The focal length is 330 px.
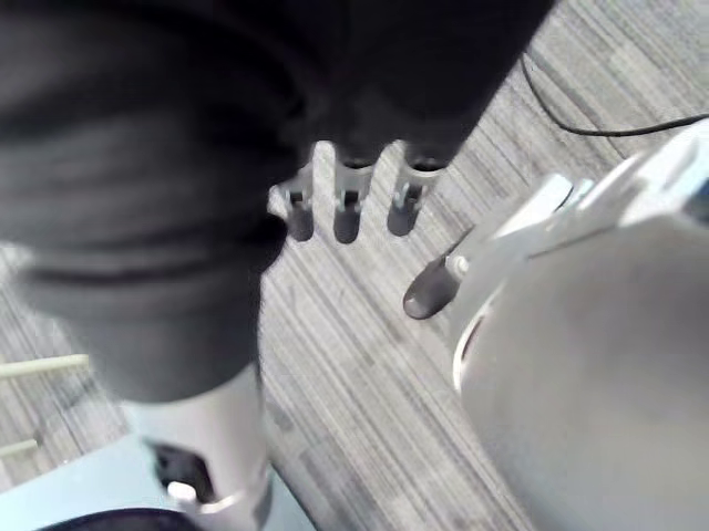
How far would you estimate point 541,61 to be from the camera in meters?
0.53

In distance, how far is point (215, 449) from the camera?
66 mm

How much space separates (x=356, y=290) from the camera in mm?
625

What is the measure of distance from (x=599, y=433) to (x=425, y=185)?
10.6 cm

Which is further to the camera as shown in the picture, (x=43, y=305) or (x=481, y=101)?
(x=481, y=101)

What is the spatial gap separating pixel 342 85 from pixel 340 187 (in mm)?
84

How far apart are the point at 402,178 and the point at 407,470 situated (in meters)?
0.62

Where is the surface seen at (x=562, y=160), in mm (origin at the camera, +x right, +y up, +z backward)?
(341, 184, -527)

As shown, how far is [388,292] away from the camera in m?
0.61

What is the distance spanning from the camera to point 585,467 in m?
0.09

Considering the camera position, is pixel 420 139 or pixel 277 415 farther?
pixel 277 415

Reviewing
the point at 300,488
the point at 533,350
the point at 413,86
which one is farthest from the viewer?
the point at 300,488

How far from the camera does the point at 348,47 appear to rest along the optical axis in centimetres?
5.6

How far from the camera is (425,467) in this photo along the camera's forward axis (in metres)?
0.60

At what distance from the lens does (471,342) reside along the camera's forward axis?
16.4 cm

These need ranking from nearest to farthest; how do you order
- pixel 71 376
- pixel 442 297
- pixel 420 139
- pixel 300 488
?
pixel 420 139 < pixel 442 297 < pixel 300 488 < pixel 71 376

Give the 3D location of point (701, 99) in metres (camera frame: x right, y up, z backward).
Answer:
(0.522, 0.262, -0.474)

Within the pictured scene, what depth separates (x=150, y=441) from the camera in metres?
0.06

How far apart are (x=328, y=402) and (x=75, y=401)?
0.69 metres

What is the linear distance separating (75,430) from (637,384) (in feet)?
3.78

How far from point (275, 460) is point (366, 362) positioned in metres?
0.29

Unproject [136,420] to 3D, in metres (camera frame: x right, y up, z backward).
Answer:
(-0.038, -0.026, -0.062)

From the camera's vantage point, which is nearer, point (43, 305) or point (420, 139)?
point (43, 305)
